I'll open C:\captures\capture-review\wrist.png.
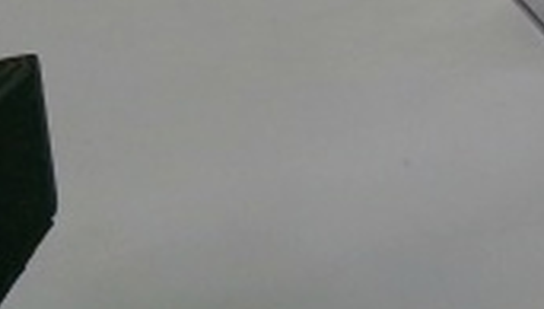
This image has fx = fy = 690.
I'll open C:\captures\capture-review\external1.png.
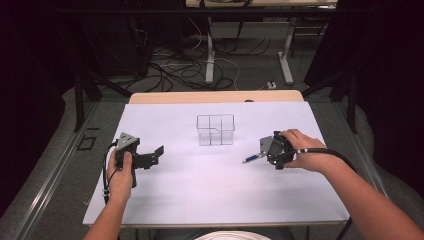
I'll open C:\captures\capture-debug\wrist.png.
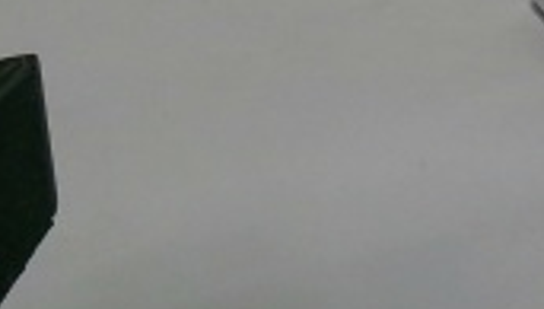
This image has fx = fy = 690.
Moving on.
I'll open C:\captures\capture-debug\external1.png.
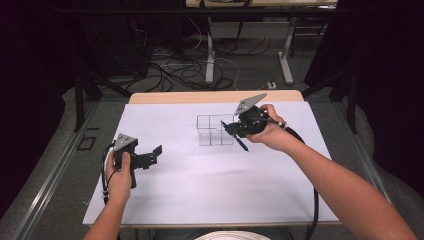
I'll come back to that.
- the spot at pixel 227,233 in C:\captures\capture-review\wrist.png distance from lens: 21.0 cm
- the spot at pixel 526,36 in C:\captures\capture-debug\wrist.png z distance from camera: 26.9 cm
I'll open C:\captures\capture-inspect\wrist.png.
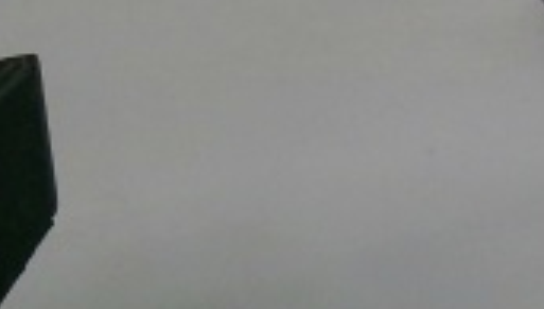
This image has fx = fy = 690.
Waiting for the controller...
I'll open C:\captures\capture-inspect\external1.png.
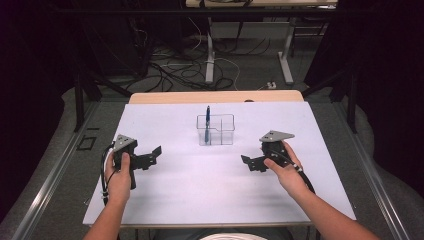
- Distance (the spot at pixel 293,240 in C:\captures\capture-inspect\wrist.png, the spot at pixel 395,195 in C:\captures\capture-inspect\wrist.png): 3.6 cm
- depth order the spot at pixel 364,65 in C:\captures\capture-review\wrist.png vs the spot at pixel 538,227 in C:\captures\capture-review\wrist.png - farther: The spot at pixel 364,65 in C:\captures\capture-review\wrist.png
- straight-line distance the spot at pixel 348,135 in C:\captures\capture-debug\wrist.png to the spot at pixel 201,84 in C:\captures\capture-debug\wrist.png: 5.4 cm
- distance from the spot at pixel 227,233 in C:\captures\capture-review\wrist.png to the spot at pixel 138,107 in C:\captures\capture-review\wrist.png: 5.8 cm
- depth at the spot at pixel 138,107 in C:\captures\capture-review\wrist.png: 23.8 cm
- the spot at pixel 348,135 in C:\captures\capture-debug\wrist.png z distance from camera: 23.3 cm
